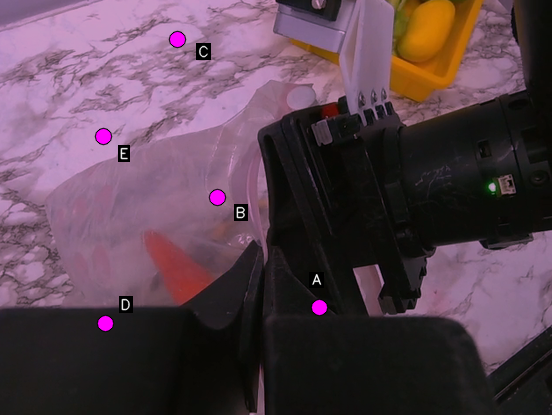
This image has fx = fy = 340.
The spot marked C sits 504 millimetres from the camera.
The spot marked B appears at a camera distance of 422 millimetres.
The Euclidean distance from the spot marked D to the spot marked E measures 471 millimetres.
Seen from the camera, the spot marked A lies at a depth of 80 millimetres.
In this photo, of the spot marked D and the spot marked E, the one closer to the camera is the spot marked D.
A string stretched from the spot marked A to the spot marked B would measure 354 millimetres.
